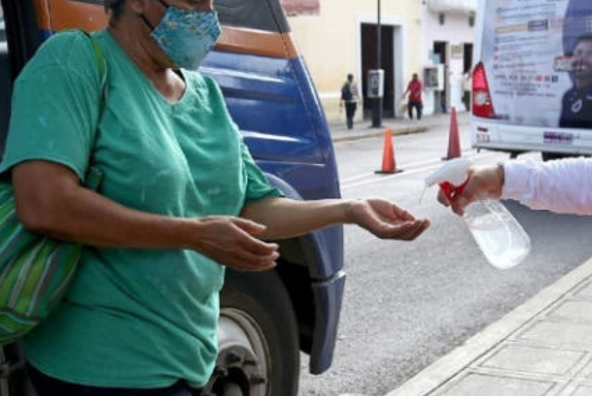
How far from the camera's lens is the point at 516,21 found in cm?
1072

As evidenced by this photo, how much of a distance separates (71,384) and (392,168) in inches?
495

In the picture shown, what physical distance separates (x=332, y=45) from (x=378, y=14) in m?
1.81

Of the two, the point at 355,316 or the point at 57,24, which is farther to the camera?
the point at 355,316

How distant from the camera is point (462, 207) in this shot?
234 centimetres

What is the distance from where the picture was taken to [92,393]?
6.19ft

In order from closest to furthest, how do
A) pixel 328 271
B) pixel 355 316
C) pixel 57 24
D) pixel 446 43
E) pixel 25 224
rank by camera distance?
pixel 25 224 → pixel 57 24 → pixel 328 271 → pixel 355 316 → pixel 446 43

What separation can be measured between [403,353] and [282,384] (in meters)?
1.96

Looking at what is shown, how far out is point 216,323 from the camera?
2.10m

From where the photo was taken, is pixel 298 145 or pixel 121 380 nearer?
pixel 121 380

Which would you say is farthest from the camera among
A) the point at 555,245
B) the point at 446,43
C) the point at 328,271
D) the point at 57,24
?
the point at 446,43

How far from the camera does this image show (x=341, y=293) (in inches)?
134

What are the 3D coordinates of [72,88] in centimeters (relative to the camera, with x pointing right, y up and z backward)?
(-44, 22, -177)

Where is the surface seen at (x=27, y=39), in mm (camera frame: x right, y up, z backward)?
(-748, 441, -2482)

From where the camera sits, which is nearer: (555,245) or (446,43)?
(555,245)

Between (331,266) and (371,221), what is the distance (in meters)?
1.17

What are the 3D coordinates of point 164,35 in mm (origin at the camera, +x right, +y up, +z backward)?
(-287, 357, -1937)

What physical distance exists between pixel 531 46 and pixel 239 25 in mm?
8151

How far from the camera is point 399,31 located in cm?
3251

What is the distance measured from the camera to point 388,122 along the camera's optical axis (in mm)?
29305

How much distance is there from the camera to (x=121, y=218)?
1.73m

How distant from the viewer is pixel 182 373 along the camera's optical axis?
192 centimetres

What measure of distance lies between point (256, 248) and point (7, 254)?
1.60ft
